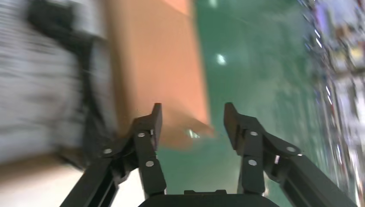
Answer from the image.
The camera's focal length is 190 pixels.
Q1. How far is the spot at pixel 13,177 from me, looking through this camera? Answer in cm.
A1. 18.3

